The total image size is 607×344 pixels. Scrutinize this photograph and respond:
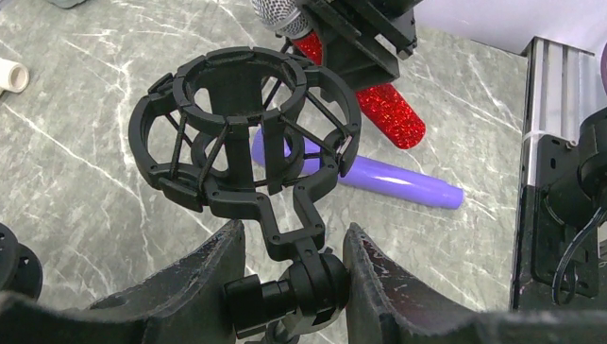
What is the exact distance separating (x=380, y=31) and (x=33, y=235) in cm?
37.8

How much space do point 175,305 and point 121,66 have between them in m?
0.517

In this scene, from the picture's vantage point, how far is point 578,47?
0.615m

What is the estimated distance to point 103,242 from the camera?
16.02 inches

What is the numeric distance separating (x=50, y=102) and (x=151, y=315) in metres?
0.513

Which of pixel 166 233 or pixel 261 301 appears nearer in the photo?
pixel 261 301

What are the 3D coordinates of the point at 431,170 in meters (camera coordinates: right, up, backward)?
(0.154, 0.002, -0.483)

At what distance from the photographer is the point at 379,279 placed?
91 millimetres

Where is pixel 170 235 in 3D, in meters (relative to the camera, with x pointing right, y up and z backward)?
(-0.135, -0.065, -0.416)

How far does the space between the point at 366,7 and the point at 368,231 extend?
0.788ft

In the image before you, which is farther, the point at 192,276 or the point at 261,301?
the point at 261,301

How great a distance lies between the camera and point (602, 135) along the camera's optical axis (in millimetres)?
369

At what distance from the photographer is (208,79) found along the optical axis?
0.580 feet

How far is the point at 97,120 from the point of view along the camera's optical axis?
47.7cm

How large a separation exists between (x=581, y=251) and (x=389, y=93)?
27.5cm

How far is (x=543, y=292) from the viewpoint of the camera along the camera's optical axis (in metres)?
0.414

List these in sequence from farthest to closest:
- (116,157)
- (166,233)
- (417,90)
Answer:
(417,90) → (116,157) → (166,233)

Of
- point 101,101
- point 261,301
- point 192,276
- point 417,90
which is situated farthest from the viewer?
point 417,90

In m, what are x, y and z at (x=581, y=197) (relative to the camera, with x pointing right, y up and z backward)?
(0.286, -0.026, -0.407)

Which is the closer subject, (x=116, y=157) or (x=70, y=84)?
(x=116, y=157)

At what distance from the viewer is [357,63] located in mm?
318

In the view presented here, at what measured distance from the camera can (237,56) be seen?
18.1cm

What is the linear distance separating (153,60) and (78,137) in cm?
13.8
